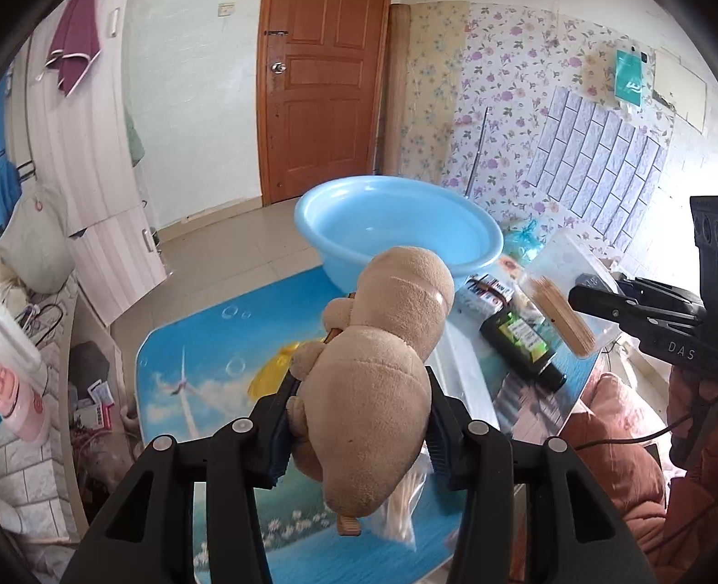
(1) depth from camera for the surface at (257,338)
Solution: 28.6 centimetres
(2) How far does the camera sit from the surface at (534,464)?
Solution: 5.9 centimetres
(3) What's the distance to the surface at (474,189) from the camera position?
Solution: 150.5 centimetres
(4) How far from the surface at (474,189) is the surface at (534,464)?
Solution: 171.7 centimetres
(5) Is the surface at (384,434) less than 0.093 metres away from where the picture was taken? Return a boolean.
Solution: true
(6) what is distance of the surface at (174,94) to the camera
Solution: 89.8 centimetres
